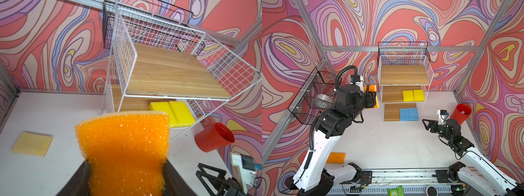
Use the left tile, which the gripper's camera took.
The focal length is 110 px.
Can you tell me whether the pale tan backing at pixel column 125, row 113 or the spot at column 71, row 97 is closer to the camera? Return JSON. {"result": "pale tan backing at pixel column 125, row 113"}
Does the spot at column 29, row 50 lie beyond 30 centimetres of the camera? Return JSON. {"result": true}
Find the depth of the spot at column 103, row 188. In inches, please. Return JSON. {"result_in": 2.9}
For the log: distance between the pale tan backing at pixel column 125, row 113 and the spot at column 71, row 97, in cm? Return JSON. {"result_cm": 64.9}
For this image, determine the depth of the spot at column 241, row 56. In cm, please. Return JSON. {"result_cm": 66.4}
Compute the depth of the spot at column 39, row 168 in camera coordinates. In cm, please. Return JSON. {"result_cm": 41.0}
